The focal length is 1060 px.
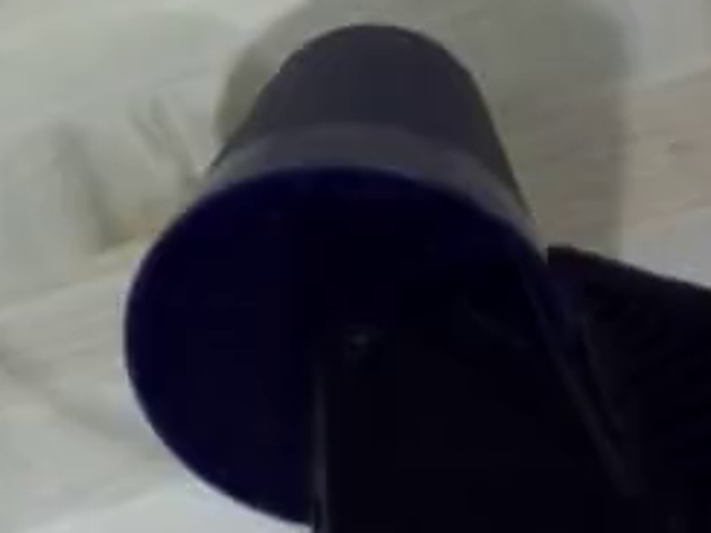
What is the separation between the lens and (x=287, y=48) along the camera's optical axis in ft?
1.162

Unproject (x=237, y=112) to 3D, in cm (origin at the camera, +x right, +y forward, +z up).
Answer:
(-4.1, 35.9, 5.3)

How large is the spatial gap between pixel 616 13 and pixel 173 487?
0.755 ft

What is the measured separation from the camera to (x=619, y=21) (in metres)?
0.359

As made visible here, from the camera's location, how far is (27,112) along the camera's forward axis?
1.164ft

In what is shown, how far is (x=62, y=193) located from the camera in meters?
0.362

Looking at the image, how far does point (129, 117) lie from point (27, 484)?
0.466 ft

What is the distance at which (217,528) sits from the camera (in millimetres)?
398

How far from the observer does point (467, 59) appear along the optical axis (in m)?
0.359

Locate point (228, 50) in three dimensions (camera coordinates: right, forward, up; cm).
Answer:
(-4.3, 35.3, 7.3)

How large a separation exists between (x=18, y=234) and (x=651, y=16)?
0.229 metres

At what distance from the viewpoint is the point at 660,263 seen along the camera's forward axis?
0.382 meters

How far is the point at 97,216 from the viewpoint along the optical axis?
36.5cm
